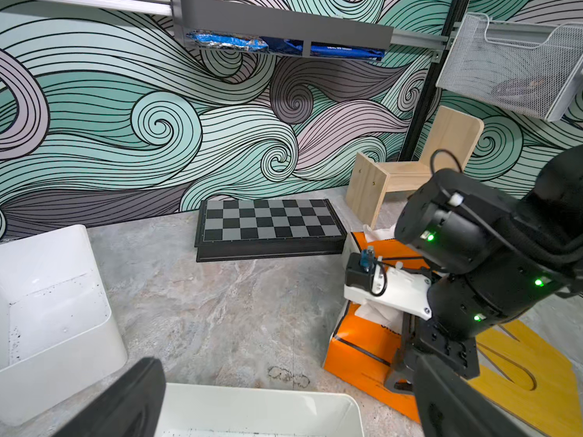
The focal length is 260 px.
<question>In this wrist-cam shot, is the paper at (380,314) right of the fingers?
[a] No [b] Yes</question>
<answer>[b] Yes</answer>
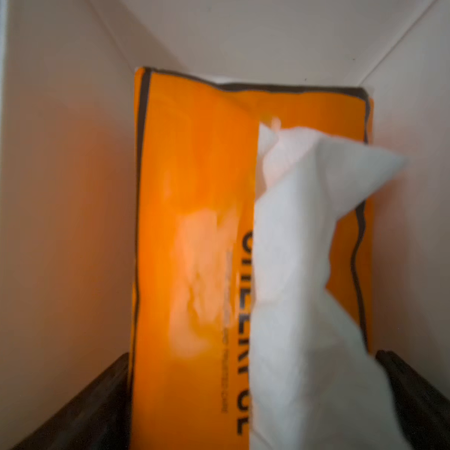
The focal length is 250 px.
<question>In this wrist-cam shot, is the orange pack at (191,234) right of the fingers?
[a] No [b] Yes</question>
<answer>[a] No</answer>
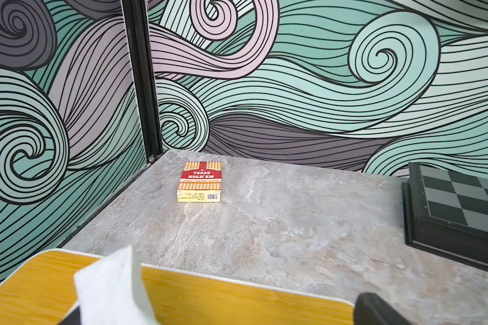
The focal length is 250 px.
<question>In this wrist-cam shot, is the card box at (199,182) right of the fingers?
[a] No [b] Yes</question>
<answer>[a] No</answer>
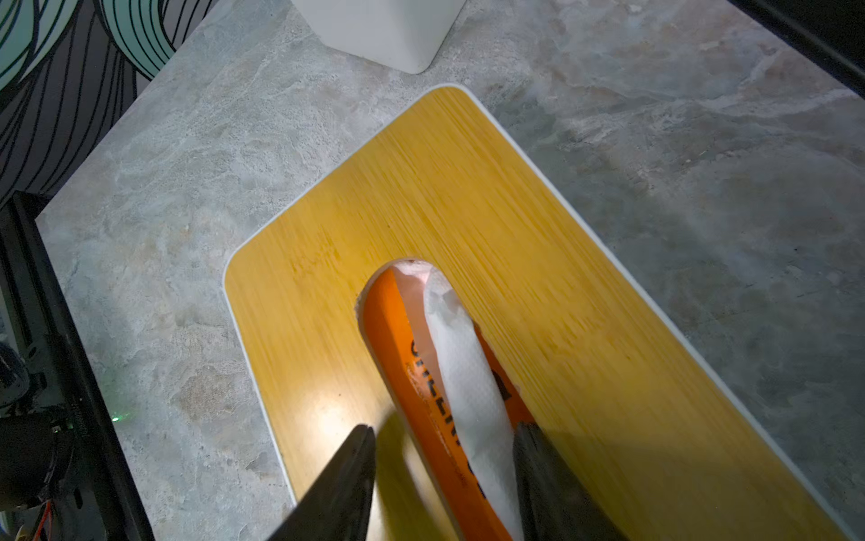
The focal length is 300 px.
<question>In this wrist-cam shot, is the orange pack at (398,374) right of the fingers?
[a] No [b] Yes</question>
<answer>[a] No</answer>
